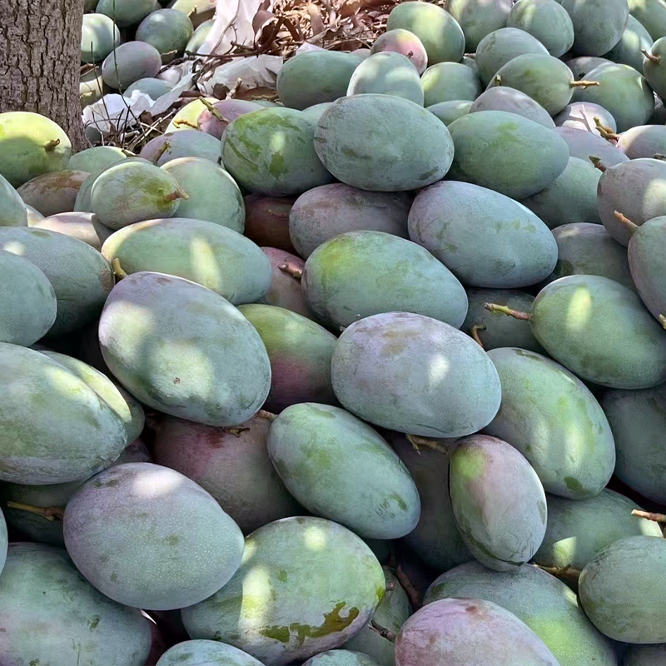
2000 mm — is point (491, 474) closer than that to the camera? Yes
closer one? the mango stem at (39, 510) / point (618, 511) mango stem at (39, 510)
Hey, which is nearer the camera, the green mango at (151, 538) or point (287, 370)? green mango at (151, 538)
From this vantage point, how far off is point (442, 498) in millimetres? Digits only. 955
